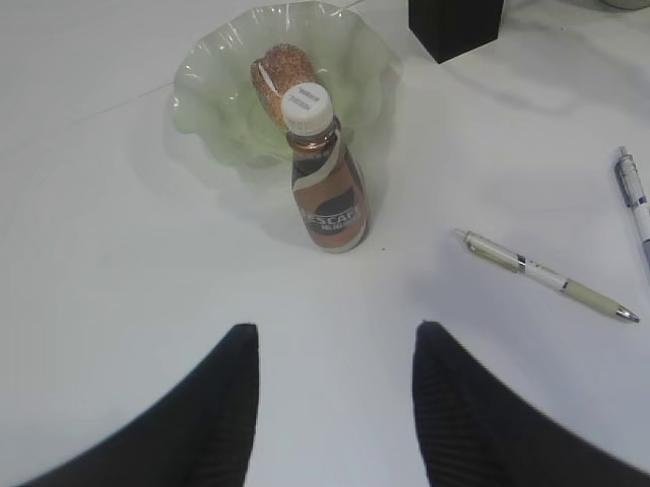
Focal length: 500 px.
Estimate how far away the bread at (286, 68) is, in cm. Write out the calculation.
True span ≈ 6.6 cm
Opposite edges: (263, 105), (299, 48)
Apparent span = sqrt((299 - 263)^2 + (105 - 48)^2) = 67 px
Depth = focal length * true span / apparent span = 500 * 6.6 / 67 = 49.3 cm
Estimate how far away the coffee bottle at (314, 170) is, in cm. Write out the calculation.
True span ≈ 4.6 cm
Opposite edges: (291, 178), (352, 158)
Apparent span = sqrt((352 - 291)^2 + (178 - 158)^2) = 64 px
Depth = focal length * true span / apparent span = 500 * 4.6 / 64 = 35.9 cm
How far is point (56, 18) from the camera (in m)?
0.681
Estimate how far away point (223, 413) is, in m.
0.086
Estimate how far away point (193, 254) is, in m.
0.462
